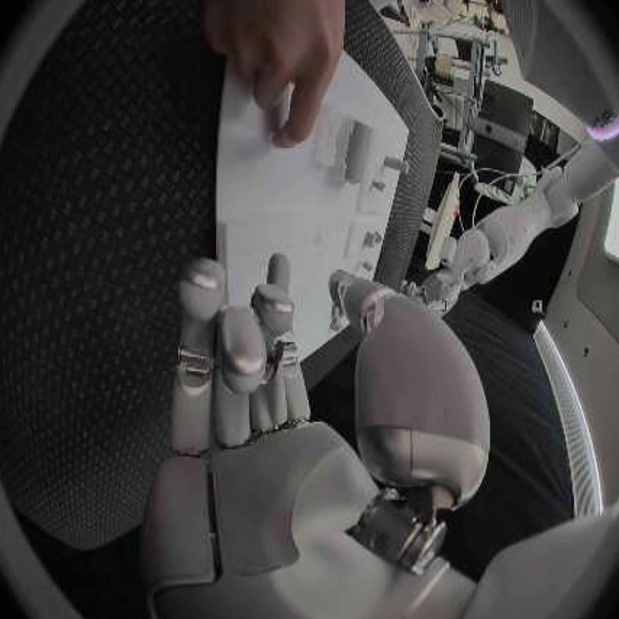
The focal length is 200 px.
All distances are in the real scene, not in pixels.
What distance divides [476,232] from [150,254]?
0.567 meters

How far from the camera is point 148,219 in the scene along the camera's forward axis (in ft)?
0.361

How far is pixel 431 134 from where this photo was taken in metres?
0.424

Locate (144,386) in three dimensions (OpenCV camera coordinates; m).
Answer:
(-0.168, 0.062, 0.150)

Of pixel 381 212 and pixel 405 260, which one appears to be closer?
pixel 381 212

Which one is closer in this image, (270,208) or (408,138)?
(270,208)

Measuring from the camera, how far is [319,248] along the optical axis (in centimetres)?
26.9

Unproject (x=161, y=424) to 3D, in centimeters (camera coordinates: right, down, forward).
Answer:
(-17.7, 10.9, 17.8)

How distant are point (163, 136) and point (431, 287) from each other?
0.544 meters

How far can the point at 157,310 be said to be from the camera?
140 mm

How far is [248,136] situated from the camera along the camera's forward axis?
13.6 cm

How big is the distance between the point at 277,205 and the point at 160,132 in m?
0.123

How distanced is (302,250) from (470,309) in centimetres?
233.6

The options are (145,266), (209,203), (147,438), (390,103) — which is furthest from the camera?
(390,103)

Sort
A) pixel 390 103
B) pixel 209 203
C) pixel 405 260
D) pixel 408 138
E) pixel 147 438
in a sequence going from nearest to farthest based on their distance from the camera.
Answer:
pixel 209 203, pixel 147 438, pixel 390 103, pixel 408 138, pixel 405 260

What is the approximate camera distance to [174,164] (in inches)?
4.28

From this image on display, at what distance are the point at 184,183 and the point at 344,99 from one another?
197mm

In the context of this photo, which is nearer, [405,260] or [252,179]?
[252,179]

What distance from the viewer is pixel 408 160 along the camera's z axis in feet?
1.229

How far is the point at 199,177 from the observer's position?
127 mm

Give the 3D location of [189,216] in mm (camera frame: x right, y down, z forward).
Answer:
(-97, -61, 134)

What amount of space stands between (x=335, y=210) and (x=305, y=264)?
0.248 ft

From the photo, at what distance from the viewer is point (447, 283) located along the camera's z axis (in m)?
0.406
